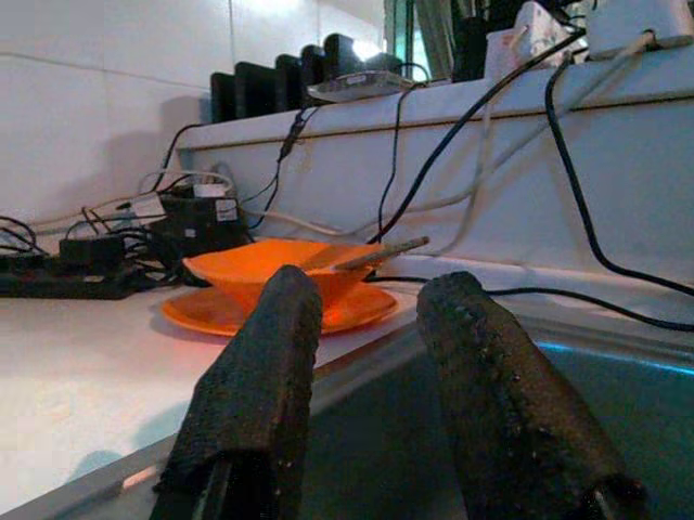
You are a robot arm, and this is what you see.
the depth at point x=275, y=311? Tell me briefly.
Point x=275, y=311 sits about 8.0 centimeters away.
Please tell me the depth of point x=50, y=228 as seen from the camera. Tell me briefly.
The depth is 70.9 centimeters.
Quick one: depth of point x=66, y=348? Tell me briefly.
Somewhere near 37.6 centimeters.
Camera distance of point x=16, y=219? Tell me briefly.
That's 68.1 centimeters.
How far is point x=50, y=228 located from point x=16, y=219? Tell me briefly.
Just about 4.5 centimeters.
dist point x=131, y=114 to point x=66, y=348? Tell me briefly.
Just about 56.2 centimeters.
